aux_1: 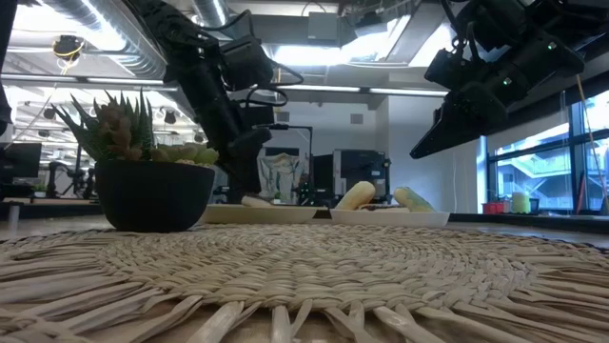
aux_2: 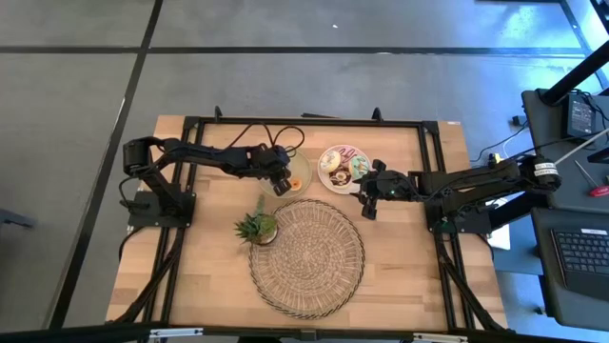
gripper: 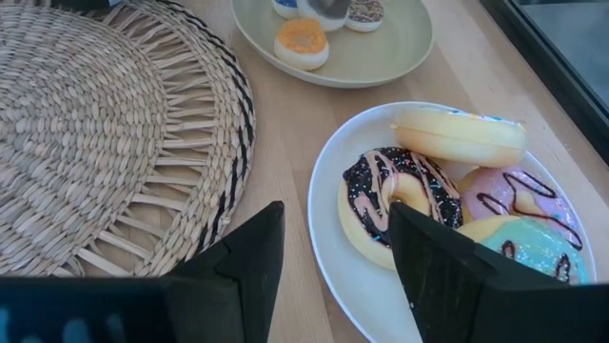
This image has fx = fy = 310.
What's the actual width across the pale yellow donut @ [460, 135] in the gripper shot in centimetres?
2.8 centimetres
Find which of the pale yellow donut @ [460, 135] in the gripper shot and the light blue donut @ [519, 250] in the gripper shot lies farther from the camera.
the pale yellow donut
